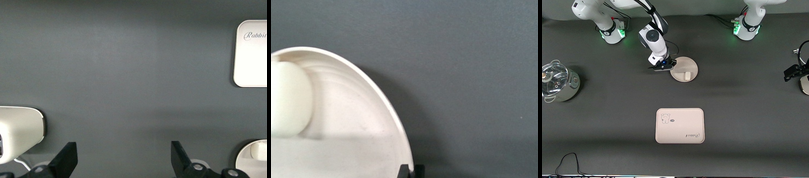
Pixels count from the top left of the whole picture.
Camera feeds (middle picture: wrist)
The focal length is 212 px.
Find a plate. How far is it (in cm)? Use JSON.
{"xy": [355, 154], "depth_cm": 20.1}
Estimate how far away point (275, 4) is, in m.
0.202
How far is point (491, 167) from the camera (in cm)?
18.6
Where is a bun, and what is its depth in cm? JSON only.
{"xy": [276, 98], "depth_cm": 17.1}
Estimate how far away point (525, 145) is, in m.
0.179
